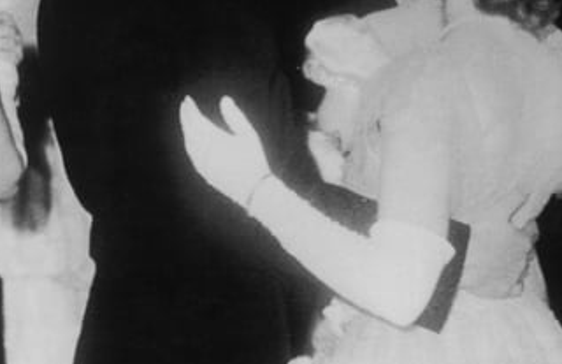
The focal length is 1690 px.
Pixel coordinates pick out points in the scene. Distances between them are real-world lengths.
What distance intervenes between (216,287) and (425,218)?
0.47 meters

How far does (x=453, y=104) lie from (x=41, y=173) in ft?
5.78

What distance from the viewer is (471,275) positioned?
2024mm

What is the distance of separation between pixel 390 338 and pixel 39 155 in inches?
64.5

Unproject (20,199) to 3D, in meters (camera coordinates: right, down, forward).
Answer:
(-0.53, 0.04, 3.53)

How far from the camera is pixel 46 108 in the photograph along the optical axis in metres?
2.36

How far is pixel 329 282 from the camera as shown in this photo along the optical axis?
1.87 m

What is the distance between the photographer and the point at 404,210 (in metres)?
1.82

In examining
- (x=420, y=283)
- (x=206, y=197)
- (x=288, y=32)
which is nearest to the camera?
(x=420, y=283)

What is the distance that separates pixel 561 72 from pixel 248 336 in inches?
21.2

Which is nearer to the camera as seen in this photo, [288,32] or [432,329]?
[432,329]

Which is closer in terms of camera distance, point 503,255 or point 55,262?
point 503,255

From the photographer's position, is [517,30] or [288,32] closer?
[517,30]

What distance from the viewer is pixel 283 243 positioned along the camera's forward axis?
1.90 metres

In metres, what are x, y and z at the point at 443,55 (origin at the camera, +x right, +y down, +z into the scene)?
(0.19, -0.15, 1.98)

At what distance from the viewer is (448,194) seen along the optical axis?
187 cm

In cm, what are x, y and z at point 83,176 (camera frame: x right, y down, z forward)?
(-26, -1, 224)

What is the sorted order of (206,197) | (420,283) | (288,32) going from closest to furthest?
(420,283) < (206,197) < (288,32)

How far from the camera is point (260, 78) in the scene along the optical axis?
2.13 meters

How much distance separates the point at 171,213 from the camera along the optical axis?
2207 millimetres

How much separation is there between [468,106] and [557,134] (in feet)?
0.46

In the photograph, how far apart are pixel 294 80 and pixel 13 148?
0.94 metres

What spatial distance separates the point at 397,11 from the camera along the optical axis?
304 centimetres
